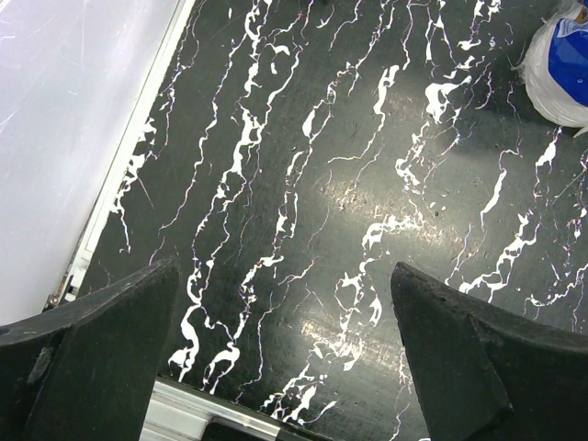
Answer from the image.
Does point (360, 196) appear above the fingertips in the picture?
Yes.
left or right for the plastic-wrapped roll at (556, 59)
Right!
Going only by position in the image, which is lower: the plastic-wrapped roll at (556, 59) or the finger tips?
The finger tips.
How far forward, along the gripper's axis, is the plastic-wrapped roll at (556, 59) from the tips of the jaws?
About 213 millimeters.
